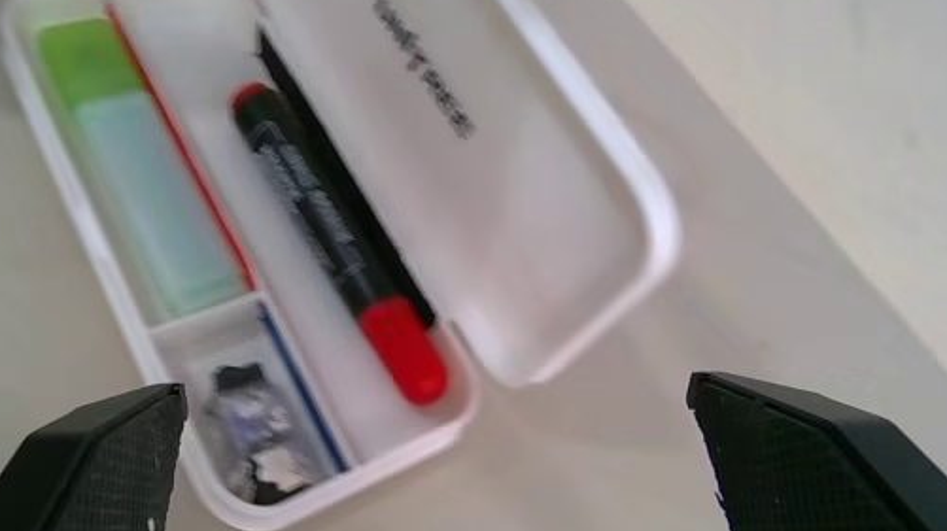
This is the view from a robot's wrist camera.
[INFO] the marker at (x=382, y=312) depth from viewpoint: 9.5 inches.
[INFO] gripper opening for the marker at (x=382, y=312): 0.6 inches.
